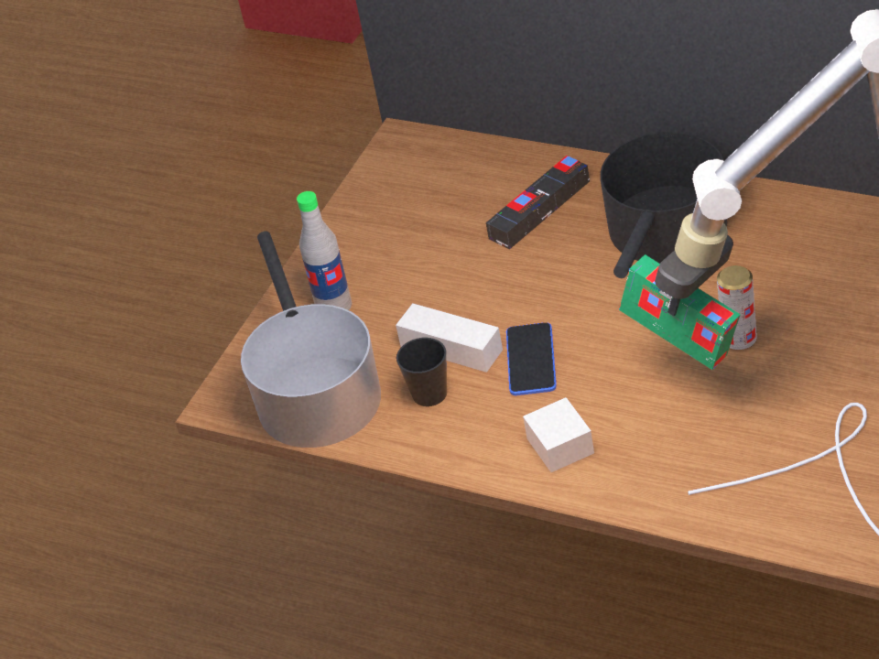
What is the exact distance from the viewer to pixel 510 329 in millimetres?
3308

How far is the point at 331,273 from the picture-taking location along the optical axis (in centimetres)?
334.2

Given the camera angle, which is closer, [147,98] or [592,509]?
[592,509]

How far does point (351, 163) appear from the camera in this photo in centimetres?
507.4

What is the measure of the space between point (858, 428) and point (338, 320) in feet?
2.660

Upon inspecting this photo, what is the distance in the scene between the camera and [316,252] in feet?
10.851

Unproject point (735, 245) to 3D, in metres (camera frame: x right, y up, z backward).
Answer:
(0.477, 0.135, -3.381)

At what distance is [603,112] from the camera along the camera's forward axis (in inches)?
139.27

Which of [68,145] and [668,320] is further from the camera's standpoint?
[68,145]

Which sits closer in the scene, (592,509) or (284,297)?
(592,509)

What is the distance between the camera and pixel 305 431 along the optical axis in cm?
317.2

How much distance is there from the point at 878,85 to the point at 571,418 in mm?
675

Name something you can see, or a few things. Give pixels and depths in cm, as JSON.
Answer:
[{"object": "box", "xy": [537, 202], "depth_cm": 347.4}]

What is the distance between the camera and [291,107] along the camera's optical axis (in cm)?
527.4

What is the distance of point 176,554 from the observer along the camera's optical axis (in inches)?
166.95

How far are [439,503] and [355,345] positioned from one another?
101.2 centimetres

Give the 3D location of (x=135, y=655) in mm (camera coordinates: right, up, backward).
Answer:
(-589, -632, -4065)

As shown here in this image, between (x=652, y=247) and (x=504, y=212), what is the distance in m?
0.268
